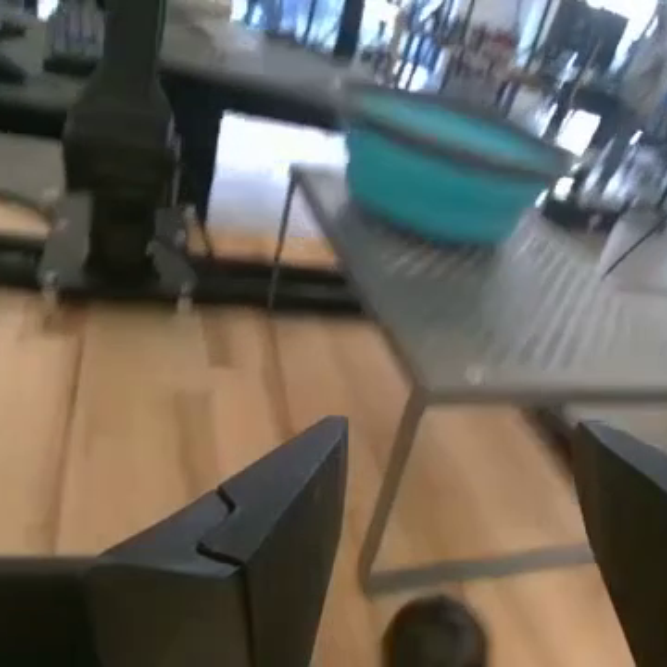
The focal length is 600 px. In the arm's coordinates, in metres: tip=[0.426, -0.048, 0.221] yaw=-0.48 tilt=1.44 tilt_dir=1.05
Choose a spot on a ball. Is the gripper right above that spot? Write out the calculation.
Ball: at (440, 632)
Going straight down, the gripper lands: below the image
Offset right in the image ≈ 0.055 m
Offset up in the image ≈ 0.103 m
Image right, in the arm's axes = (cos(yaw), sin(yaw)) = (cos(-0.48), sin(-0.48)) = (0.887, -0.462)
Image up, in the arm's axes = (-sin(yaw), cos(yaw)) = (0.462, 0.887)
Move = offset right × image right + offset up × image up = 0.055 × (0.887, -0.462) + 0.103 × (0.462, 0.887) = (0.096, 0.066) m
Target = tip + move = (0.426, -0.048) + (0.096, 0.066) = (0.522, 0.018) m
Distance to move = √(0.096² + 0.066²) = 0.116 m
Lined up (within 0.02 m)? 0.116 ≥ 0.02, so no
